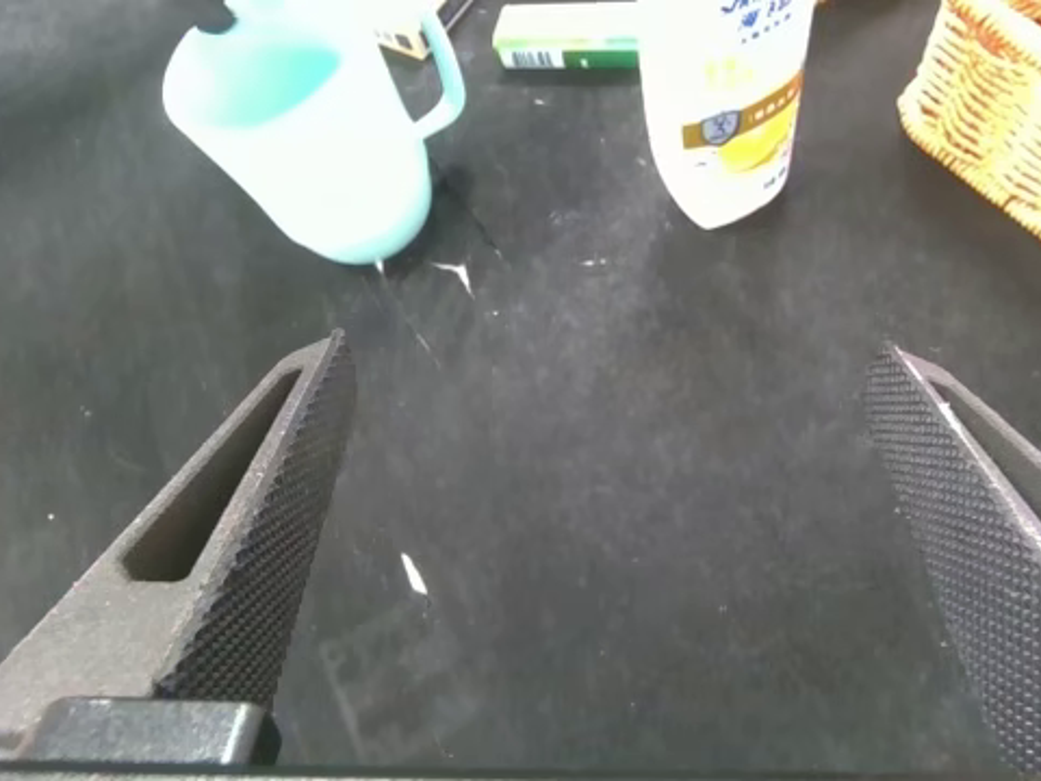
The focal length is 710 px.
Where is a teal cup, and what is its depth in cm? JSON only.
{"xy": [313, 131], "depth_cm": 25.0}
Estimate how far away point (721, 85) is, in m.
0.230
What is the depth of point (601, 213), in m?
0.315
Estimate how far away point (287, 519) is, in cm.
10.4
